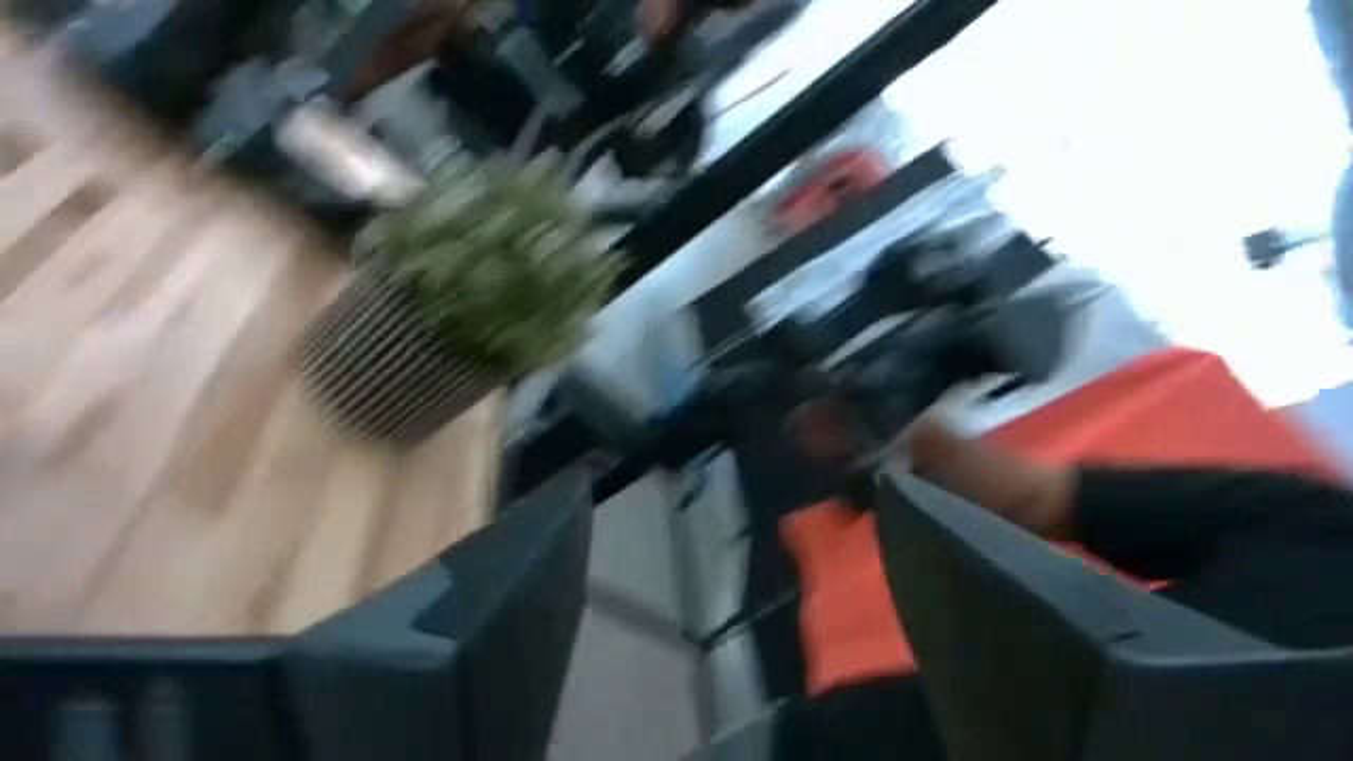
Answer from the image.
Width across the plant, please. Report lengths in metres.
About 0.151 meters, judging by the image.
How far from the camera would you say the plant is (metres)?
0.444 meters, roughly.
